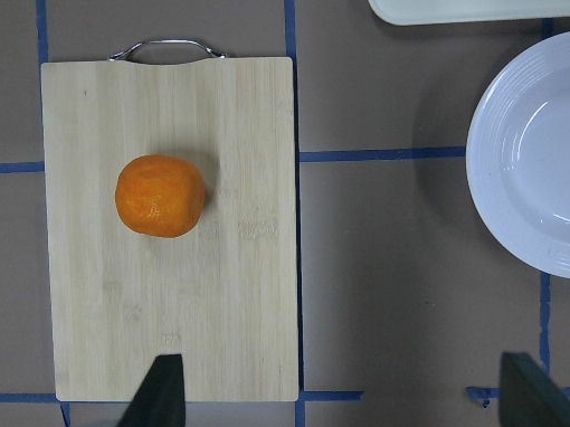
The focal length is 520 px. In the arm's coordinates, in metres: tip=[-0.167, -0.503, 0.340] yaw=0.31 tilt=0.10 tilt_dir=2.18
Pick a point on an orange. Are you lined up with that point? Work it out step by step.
Orange: at (161, 187)
Spot straight below the gripper: (323, 232)
Gap right in the image ≈ -0.134 m
Gap up in the image ≈ 0.050 m
Image right, in the arm's axes = (cos(yaw), sin(yaw)) = (cos(0.31), sin(0.31)) = (0.952, 0.305)
Image up, in the arm's axes = (-sin(yaw), cos(yaw)) = (-0.305, 0.952)
Move = gap right * image right + gap up * image up = -0.134 * (0.952, 0.305) + 0.050 * (-0.305, 0.952) = (-0.143, 0.007) m
Target = tip + move = (-0.167, -0.503) + (-0.143, 0.007) = (-0.310, -0.496) m
Length of the move = sqrt((-0.143)^2 + 0.007^2) = 0.143 m
Lined up (within 0.02 m)? 0.143 >= 0.02, so no
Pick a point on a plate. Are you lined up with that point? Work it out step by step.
Plate: at (558, 151)
Spot straight below the gripper: (323, 232)
Gap right in the image ≈ 0.222 m
Gap up in the image ≈ 0.074 m
Image right, in the arm's axes = (cos(yaw), sin(yaw)) = (cos(0.31), sin(0.31)) = (0.952, 0.305)
Image up, in the arm's axes = (-sin(yaw), cos(yaw)) = (-0.305, 0.952)
Move = gap right * image right + gap up * image up = 0.222 * (0.952, 0.305) + 0.074 * (-0.305, 0.952) = (0.189, 0.138) m
Target = tip + move = (-0.167, -0.503) + (0.189, 0.138) = (0.022, -0.365) m
Length of the move = sqrt(0.189^2 + 0.138^2) = 0.234 m
Lined up (within 0.02 m)? 0.234 >= 0.02, so no
